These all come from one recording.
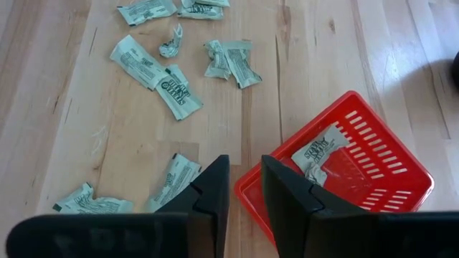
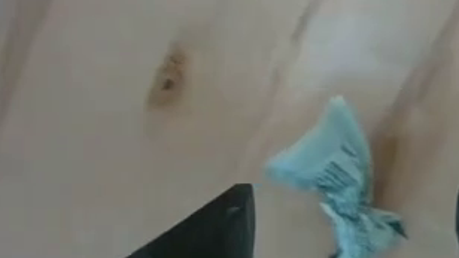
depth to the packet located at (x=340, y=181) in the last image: 13.9 cm
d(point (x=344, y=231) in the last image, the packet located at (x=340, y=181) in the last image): 1.6 cm
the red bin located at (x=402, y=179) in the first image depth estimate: 22.5 cm
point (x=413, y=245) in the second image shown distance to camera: 14.7 cm
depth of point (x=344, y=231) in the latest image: 14.1 cm
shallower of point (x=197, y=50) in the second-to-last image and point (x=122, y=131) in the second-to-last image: point (x=122, y=131) in the second-to-last image
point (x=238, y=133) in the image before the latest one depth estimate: 24.8 cm
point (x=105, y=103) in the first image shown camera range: 23.2 cm
